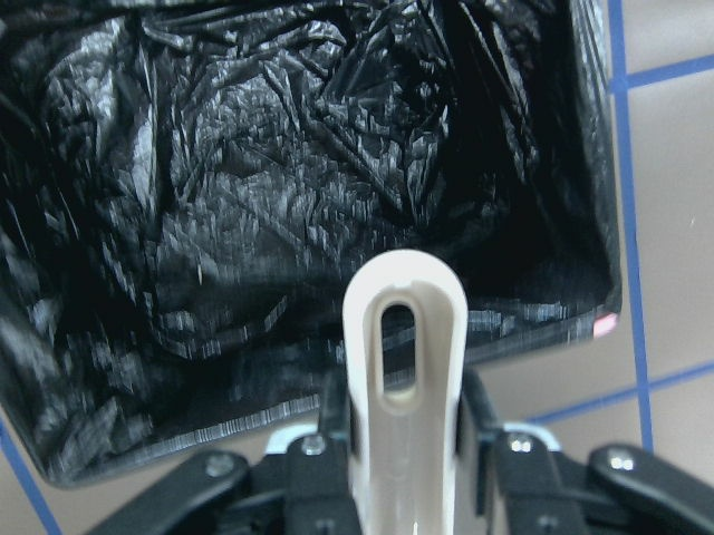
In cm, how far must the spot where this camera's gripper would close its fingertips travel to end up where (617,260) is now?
17.4

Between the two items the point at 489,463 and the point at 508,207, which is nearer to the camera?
the point at 489,463

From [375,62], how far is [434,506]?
24.9 cm

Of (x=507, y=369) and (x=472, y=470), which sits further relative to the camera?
(x=507, y=369)

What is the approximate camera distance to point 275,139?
0.323m

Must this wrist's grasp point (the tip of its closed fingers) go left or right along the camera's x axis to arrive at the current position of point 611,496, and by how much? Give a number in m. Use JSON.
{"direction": "right", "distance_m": 0.036}

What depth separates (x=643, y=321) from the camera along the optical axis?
16.17 inches

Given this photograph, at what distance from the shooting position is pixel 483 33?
293 mm

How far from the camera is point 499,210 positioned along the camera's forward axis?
0.347m

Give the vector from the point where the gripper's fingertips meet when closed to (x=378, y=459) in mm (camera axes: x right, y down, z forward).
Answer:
(-7, 21, 1)

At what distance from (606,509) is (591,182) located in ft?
0.658

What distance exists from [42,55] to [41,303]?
0.141 meters

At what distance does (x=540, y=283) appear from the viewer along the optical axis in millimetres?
322

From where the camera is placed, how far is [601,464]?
4.05 inches

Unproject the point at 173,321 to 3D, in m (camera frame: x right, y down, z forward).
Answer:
(-0.128, 0.037, 0.348)

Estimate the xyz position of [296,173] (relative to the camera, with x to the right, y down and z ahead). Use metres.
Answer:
(-0.044, -0.059, 0.330)

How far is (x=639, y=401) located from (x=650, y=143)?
211 mm

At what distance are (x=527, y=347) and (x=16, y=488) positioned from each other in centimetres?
37.3

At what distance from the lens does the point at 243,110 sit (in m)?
0.316

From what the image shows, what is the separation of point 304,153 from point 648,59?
24.3cm

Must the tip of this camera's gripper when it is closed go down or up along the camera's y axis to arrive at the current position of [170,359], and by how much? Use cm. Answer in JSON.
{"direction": "down", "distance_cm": 2.3}

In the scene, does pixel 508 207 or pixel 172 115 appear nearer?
pixel 172 115

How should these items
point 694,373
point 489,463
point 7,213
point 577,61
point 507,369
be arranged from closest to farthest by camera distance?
point 489,463
point 577,61
point 7,213
point 507,369
point 694,373

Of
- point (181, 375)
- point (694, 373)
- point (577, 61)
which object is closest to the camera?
point (577, 61)

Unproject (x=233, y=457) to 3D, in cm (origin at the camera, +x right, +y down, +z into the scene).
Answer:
(-2.7, 3.9, 10.5)

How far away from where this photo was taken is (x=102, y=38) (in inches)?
11.49

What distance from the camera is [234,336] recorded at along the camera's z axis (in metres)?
0.355
